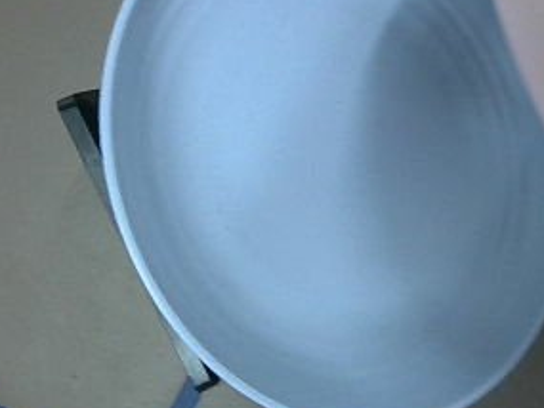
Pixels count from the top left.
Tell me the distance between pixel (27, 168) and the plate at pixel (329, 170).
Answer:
Around 143 mm.
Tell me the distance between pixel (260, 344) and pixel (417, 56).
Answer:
Around 129 mm.
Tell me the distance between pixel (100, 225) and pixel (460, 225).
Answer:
Around 165 mm.
